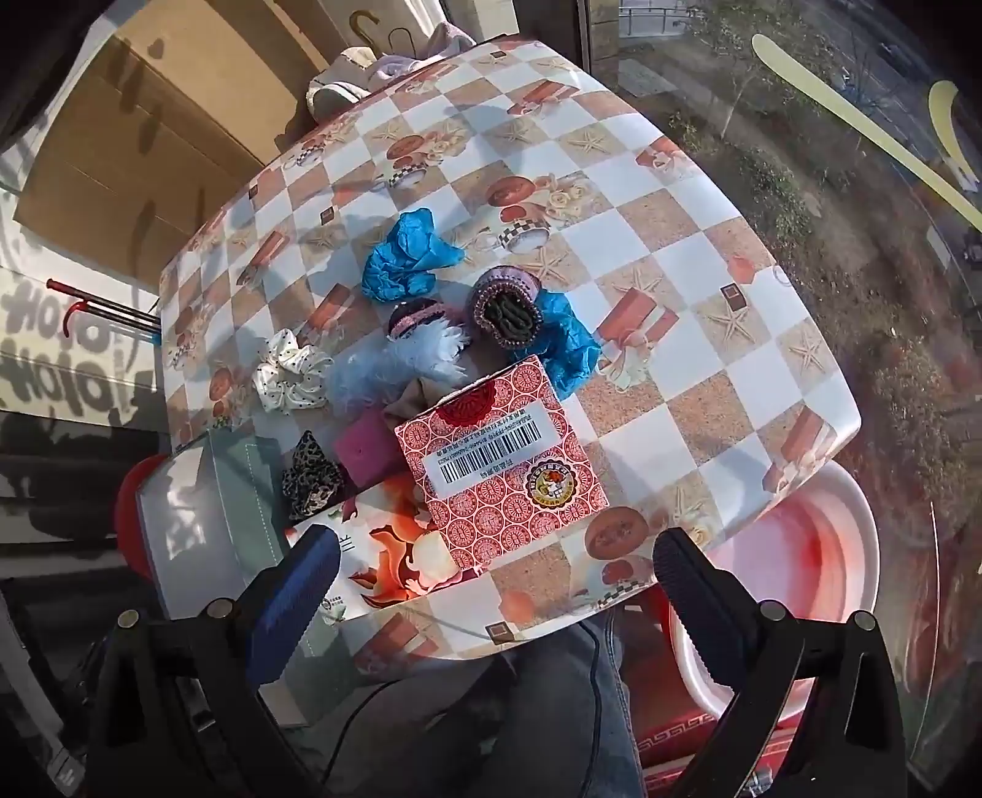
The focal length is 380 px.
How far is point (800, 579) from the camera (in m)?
0.46
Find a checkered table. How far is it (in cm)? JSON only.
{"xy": [675, 306], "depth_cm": 30.8}
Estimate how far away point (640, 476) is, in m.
0.30
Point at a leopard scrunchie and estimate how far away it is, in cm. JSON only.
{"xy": [309, 476], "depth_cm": 32.2}
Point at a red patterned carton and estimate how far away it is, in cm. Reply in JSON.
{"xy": [501, 472], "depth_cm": 16.9}
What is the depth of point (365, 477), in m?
0.30
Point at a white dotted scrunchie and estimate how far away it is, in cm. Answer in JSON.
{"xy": [288, 368], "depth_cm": 34.1}
